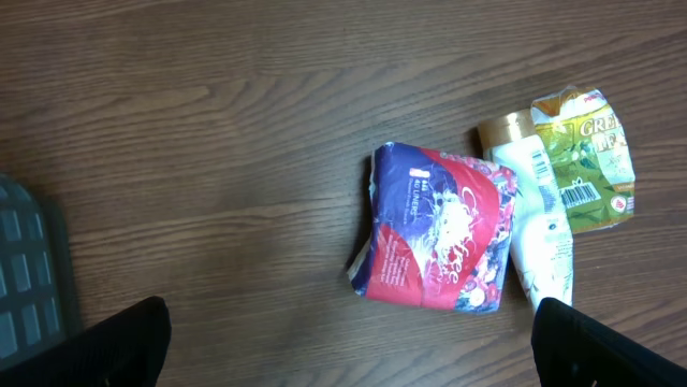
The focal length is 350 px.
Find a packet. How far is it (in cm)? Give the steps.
Position in the image: (433, 257)
Opposite edges: (420, 305), (450, 155)
Size in the image = √((450 − 420)² + (305 − 155)²) = 153 px
Real size ≈ 12.7 cm
Distance = focal length × real size / size in the image = 350 × 12.7 / 153 = 29.1 cm
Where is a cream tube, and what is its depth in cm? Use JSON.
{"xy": [511, 141], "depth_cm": 31.3}
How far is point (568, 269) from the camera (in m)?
0.31
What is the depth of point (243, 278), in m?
0.33
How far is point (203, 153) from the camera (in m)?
0.33
